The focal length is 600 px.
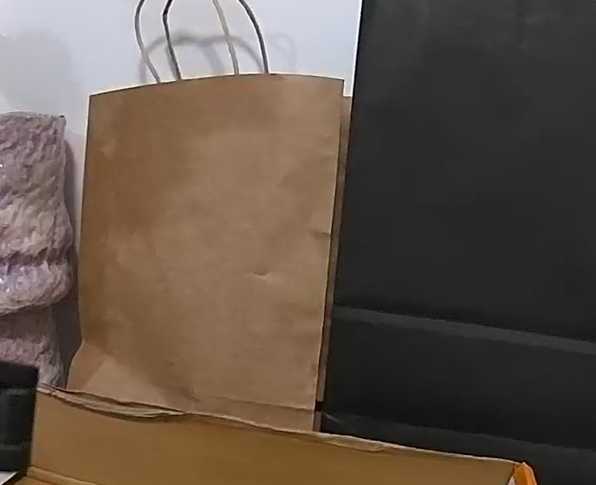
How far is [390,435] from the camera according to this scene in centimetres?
33.1

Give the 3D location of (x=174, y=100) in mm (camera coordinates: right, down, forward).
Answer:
(-86, -103, 412)

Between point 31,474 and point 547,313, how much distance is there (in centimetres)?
33.3

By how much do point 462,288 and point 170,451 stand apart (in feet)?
0.61

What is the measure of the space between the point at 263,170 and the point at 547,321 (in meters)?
0.20

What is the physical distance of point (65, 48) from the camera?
1.586 ft

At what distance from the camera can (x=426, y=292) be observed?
32.4cm

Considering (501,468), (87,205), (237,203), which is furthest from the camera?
(87,205)

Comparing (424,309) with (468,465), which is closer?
(468,465)

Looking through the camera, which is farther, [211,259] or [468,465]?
[211,259]

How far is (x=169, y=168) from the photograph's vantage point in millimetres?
411

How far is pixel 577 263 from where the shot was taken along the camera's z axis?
302mm

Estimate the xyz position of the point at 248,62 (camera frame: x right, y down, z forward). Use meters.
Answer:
(-0.037, -0.140, 0.450)

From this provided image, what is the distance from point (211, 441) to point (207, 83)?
0.24m

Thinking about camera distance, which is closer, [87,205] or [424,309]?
[424,309]

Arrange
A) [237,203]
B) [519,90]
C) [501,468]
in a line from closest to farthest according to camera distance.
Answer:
[501,468], [519,90], [237,203]

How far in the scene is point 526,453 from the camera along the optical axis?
313 mm

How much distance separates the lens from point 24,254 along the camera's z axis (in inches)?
15.94

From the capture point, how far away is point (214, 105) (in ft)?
1.31

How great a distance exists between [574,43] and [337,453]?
10.21 inches

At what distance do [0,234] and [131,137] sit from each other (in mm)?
118

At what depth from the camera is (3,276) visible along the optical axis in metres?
0.40

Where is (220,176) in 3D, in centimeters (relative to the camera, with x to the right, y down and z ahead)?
(-5.0, -4.4, 39.4)
